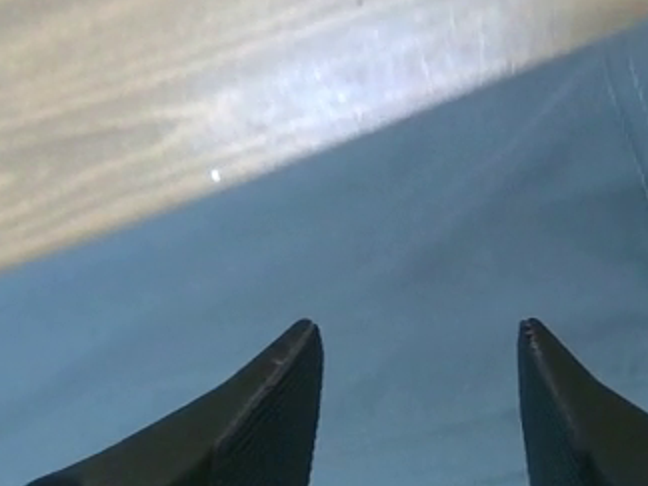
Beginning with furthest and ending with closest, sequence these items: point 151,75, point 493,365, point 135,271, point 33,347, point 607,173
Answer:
point 33,347
point 135,271
point 151,75
point 493,365
point 607,173

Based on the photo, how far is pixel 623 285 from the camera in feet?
0.679

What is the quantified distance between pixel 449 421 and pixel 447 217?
0.217 feet

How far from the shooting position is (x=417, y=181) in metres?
0.226

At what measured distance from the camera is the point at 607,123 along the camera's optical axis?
0.648ft

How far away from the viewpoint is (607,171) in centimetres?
20.1

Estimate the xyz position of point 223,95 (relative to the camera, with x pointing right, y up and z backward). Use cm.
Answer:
(-3.0, 4.5, -24.7)

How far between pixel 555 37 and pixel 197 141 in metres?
0.117

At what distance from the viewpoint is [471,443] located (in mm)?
243

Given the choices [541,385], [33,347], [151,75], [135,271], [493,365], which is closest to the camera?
[541,385]

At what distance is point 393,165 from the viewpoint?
22.8 cm

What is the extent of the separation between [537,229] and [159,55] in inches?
5.06

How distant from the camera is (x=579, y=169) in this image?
20.4 centimetres

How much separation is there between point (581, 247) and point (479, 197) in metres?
0.032

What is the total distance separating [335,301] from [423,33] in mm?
87

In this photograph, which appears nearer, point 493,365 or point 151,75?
point 493,365

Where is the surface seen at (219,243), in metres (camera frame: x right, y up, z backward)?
(-0.033, 0.000, -0.262)

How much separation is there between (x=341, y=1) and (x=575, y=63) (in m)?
0.068

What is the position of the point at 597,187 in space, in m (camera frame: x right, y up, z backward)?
(0.073, 0.015, -0.203)

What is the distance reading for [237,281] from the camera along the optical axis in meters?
0.263

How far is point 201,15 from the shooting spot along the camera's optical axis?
0.243 metres

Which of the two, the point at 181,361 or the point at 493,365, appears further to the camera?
the point at 181,361

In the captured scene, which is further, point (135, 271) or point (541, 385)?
point (135, 271)
